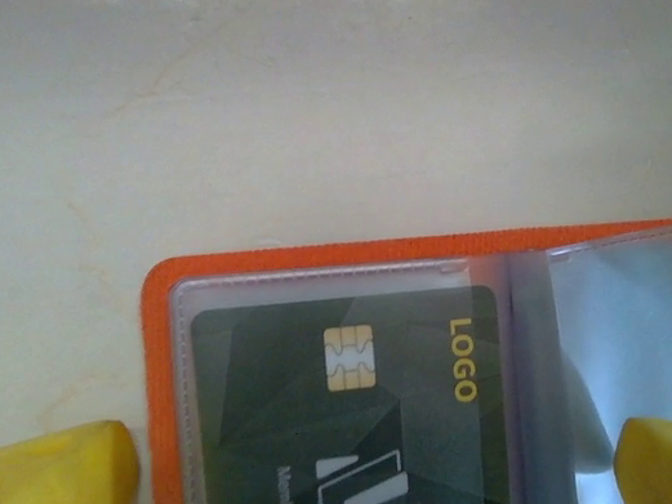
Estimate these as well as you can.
- the gold chip near x=350, y=358 distance from viewpoint (m): 0.089
- the surface at x=492, y=161 distance from viewpoint (m): 0.103
- viewer distance to the surface at x=614, y=493 (m): 0.094
- the surface at x=123, y=396 distance from viewpoint (m): 0.097
- distance from camera to the surface at x=200, y=215 (m): 0.098
- measured depth of the surface at x=581, y=440 (m): 0.094
- the surface at x=401, y=453 depth (m): 0.089
